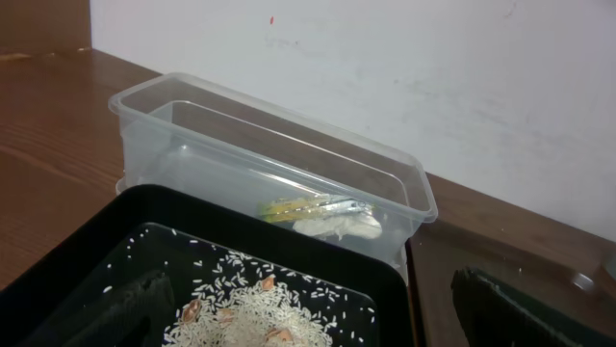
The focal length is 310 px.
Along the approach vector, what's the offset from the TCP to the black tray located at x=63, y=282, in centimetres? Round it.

Estimated 9 centimetres.

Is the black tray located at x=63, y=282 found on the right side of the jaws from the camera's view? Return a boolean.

false

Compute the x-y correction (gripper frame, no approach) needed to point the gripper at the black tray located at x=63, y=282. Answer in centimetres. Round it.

You'd move 17 centimetres to the left and 9 centimetres down.

